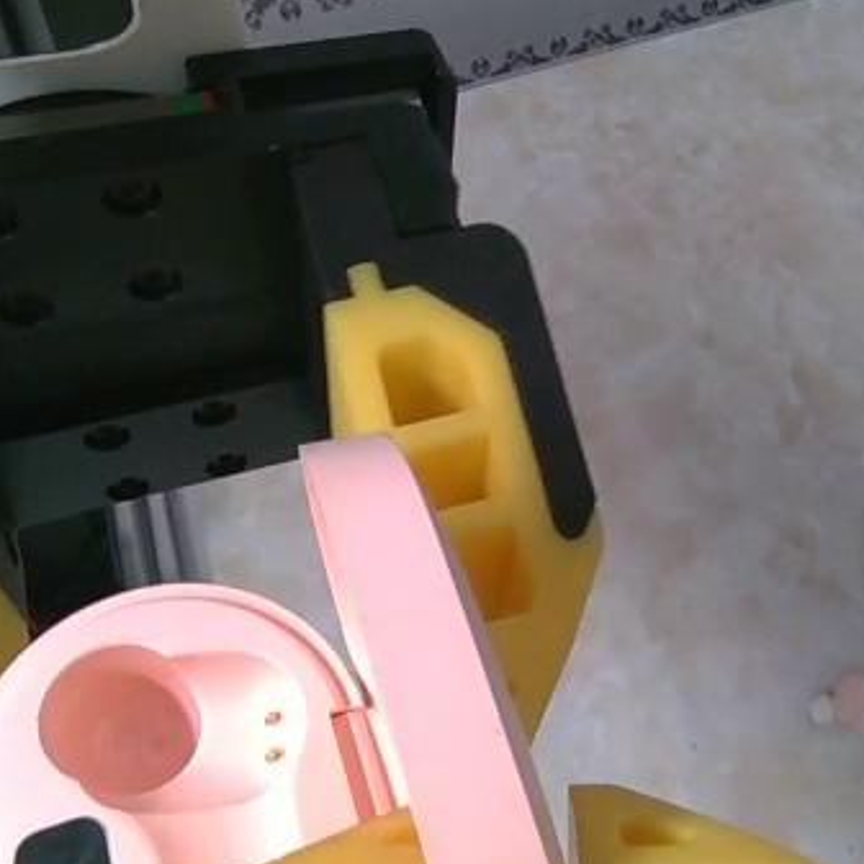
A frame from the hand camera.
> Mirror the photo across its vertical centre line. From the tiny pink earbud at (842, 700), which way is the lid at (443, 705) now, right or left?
Right
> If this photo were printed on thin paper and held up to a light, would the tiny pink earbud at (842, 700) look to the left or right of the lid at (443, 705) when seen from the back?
Left
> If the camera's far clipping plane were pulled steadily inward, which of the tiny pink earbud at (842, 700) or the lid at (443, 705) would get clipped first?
The tiny pink earbud
